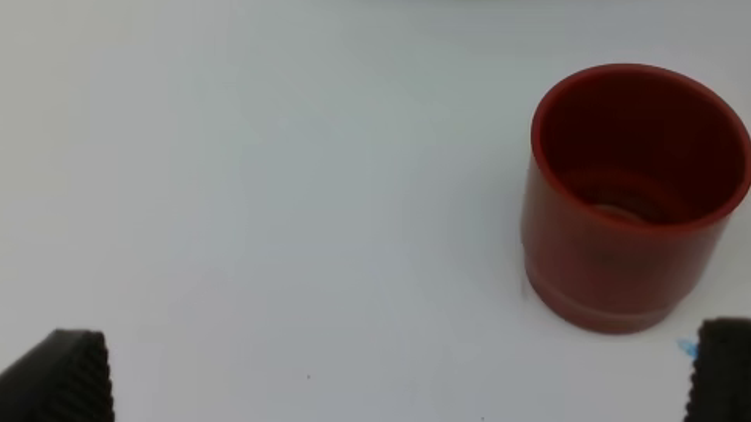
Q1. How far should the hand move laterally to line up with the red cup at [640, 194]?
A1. right 4.8in

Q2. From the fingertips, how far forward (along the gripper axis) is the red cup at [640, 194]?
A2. 11.4in

